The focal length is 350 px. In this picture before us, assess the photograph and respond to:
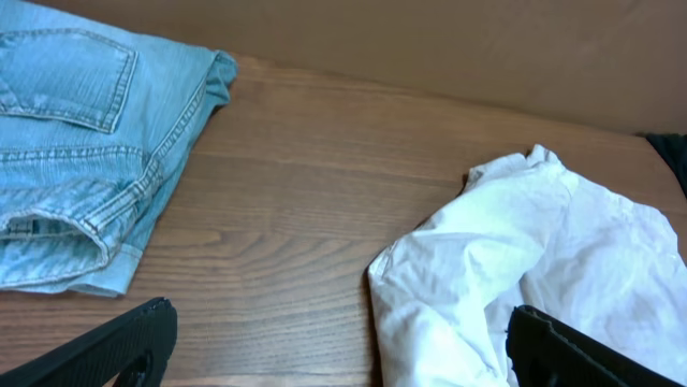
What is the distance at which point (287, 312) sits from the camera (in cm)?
31.2

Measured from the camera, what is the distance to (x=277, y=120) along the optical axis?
42.0 centimetres

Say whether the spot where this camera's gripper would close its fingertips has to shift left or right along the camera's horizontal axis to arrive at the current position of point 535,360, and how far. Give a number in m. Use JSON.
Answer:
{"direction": "right", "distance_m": 0.047}

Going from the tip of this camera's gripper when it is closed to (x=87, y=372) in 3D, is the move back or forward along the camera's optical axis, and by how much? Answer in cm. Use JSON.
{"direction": "back", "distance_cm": 3.1}

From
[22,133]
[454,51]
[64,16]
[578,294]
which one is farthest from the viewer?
[454,51]

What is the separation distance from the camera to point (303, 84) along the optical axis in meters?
0.46

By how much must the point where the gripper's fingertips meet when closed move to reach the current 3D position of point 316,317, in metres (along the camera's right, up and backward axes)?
(-0.025, -0.078, -0.222)

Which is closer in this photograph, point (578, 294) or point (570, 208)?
point (578, 294)

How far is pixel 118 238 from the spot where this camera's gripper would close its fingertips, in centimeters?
21.8

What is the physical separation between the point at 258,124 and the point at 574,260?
440mm

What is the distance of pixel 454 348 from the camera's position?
0.28m

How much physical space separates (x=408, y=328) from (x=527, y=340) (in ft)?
0.72

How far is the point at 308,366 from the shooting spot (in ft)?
0.97

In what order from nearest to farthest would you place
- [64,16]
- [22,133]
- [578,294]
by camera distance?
[22,133], [64,16], [578,294]

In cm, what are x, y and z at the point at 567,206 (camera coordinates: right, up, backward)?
(31.4, -1.7, -48.9)

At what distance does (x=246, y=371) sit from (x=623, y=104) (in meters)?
0.72

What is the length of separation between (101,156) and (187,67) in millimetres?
139

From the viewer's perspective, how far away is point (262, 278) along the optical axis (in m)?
0.32

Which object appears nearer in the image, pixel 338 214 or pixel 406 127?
pixel 338 214

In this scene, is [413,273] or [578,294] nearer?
[413,273]

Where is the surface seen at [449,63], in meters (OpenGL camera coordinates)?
(0.148, 0.185, -0.492)

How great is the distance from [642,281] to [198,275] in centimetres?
56.6

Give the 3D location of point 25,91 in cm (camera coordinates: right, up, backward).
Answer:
(-26.9, 8.6, -29.0)

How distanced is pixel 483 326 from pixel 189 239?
27.9cm

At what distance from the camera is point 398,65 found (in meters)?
0.49

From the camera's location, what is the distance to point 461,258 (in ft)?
1.12

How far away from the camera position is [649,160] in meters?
0.64
